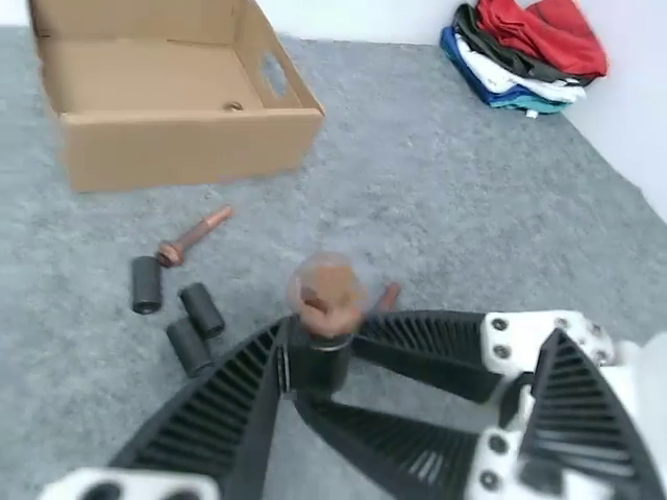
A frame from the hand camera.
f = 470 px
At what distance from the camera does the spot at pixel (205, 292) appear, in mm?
272 millimetres
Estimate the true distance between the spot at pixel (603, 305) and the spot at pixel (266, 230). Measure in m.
0.341 metres
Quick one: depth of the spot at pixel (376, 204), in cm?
36.4 centimetres
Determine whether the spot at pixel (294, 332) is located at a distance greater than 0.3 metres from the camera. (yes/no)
no
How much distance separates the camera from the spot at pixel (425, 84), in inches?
17.9 inches
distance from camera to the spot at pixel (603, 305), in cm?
45.2 centimetres
